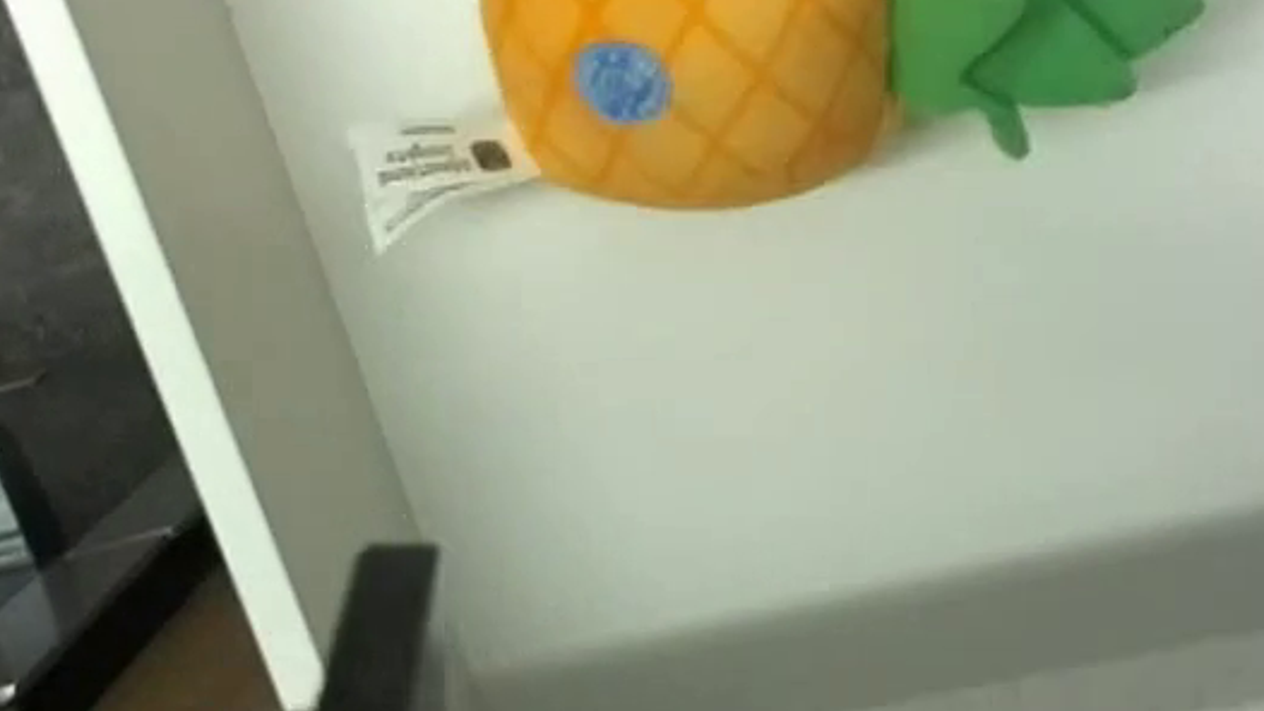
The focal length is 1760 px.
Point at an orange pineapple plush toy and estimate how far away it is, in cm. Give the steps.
Location: (724, 27)
Edges: (486, 27), (1183, 27)
Size in pixels = 1183 − 486 = 697 px
Real size ≈ 16.1 cm
Distance = focal length × real size ÷ size in pixels = 1760 × 16.1 ÷ 697 = 40.7 cm
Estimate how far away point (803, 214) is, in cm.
45.7
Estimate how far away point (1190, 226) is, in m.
0.443
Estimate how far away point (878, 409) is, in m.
0.469
